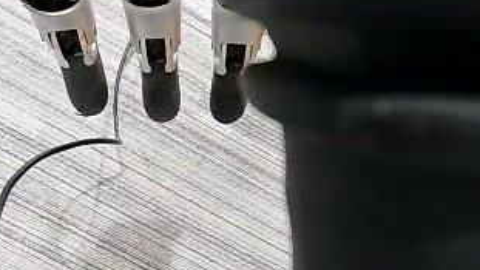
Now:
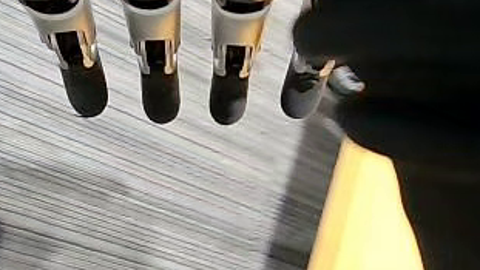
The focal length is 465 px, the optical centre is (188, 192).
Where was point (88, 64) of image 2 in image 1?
on the gripper
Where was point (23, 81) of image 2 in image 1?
[204, 217]
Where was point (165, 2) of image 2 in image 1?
on the gripper
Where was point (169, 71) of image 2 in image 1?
on the gripper
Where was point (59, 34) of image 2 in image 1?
on the gripper
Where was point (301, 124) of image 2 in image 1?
out of view
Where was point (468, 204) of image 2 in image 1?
on the gripper
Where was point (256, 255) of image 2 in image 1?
out of view
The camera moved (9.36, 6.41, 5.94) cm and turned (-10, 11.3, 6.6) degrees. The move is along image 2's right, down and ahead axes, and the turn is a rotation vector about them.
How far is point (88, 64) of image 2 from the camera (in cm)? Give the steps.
In image 1: it moves with the camera, so can't triangulate
Estimated depth ≈ 15.2 cm
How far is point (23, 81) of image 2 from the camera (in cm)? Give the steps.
In image 1: (204, 217)
Lens distortion: small
With the camera's turn undone = (204, 217) rotated by (10, -11.3, -6.6) degrees = (109, 139)
Disparity in x = 109 − 23 = 86 px
Pixels from centre = 109 − 188 = -79 px
Depth = (focal length × move right − pixels from centre × move ahead) ÷ disparity = (465 × 9.36 − (-79) × 5.94) ÷ 86 = (4352.4 − (-469.26)) ÷ 86 = 4821.66 ÷ 86 = 56.1 cm
